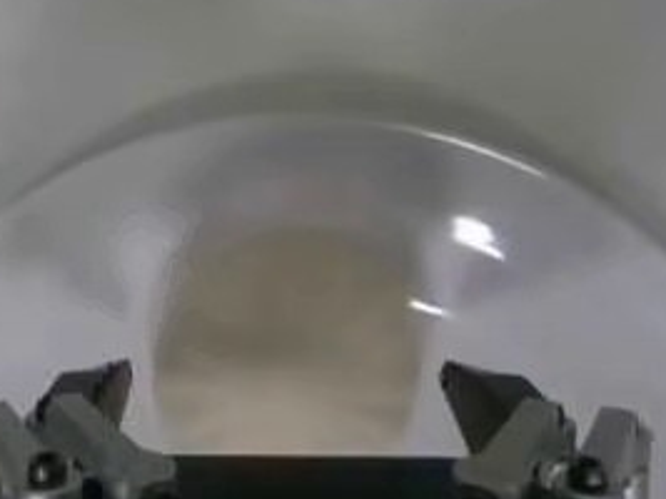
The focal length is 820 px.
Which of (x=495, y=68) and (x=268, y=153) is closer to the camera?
(x=268, y=153)

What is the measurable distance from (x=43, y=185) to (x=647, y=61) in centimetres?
20.8

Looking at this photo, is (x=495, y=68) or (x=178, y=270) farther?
(x=495, y=68)

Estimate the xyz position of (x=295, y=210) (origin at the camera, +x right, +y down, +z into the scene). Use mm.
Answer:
(-12, -12, 256)

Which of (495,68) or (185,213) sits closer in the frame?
(185,213)

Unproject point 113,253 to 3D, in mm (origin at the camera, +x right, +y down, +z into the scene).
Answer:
(-68, 1, 246)

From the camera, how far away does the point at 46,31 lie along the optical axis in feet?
0.86

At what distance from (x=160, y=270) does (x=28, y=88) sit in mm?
76

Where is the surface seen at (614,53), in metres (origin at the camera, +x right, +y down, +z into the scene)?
(0.097, -0.068, 0.289)

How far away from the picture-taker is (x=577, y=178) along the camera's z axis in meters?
0.28

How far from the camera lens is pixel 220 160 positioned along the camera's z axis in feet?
0.82

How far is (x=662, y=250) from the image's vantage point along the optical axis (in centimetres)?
26.9

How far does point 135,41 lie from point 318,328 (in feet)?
0.37

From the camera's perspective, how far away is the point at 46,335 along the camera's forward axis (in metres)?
0.24

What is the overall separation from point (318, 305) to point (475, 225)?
0.06 metres

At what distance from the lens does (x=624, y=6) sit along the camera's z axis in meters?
0.29

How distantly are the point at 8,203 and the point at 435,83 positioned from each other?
147 millimetres

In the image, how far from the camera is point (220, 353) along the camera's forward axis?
25.5 cm

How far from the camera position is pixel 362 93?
10.82 inches

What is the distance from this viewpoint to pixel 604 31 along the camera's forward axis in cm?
28.9
